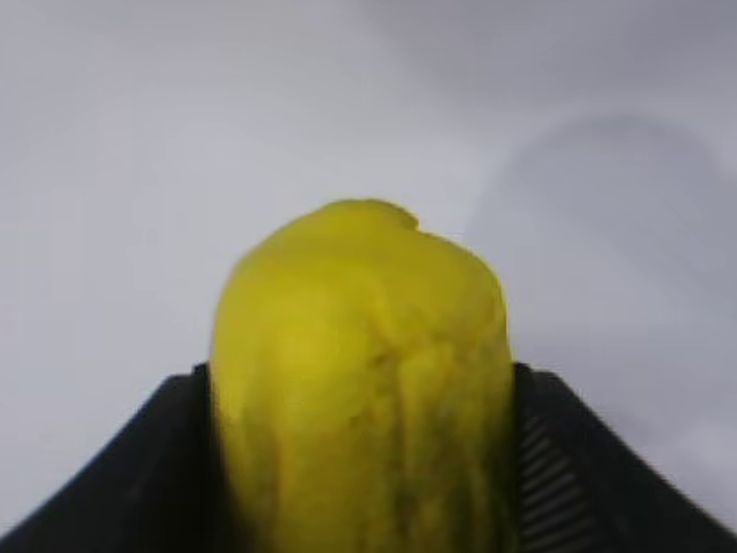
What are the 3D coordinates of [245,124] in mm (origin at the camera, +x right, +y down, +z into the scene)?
(-28, -34, 196)

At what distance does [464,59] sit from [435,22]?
0.011 metres

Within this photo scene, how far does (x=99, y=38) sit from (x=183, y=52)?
1.8 centimetres

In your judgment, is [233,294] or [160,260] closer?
[233,294]

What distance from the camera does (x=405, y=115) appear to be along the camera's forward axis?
20.0cm

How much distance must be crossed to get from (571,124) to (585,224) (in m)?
0.024

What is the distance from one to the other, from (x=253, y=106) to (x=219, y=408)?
0.105 metres

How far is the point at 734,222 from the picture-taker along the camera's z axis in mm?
212

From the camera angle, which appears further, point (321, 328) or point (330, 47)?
point (330, 47)

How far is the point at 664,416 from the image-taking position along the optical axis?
0.707ft

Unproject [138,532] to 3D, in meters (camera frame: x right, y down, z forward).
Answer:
(-0.021, 0.024, 0.083)

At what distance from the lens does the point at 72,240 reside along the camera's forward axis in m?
0.196

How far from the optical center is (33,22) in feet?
0.622

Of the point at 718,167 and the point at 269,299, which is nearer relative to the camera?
the point at 269,299

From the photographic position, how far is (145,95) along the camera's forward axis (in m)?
0.194

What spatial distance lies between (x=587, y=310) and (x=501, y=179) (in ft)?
0.124

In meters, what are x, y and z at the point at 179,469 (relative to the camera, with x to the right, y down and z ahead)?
(-0.021, 0.021, 0.097)

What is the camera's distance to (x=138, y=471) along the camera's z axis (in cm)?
9.0

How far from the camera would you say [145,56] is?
0.632 feet

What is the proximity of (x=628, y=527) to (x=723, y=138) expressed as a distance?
0.152 m

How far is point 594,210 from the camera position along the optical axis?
0.207m
